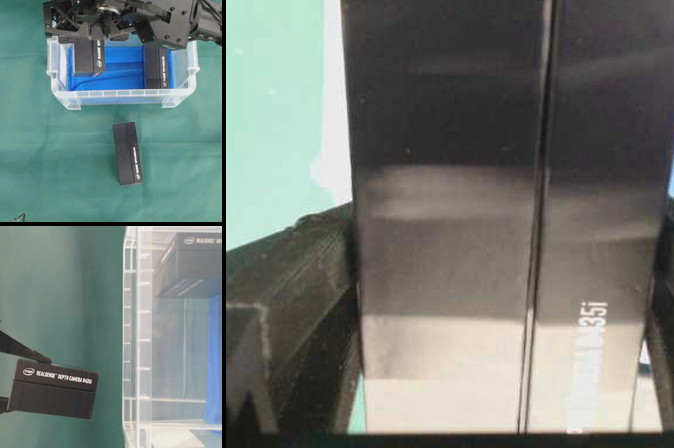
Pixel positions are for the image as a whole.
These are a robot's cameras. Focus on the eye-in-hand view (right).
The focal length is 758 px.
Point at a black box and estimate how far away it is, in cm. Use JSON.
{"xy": [515, 182], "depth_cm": 11.6}
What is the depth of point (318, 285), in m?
0.108
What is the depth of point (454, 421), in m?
0.141
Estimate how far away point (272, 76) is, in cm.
47.6
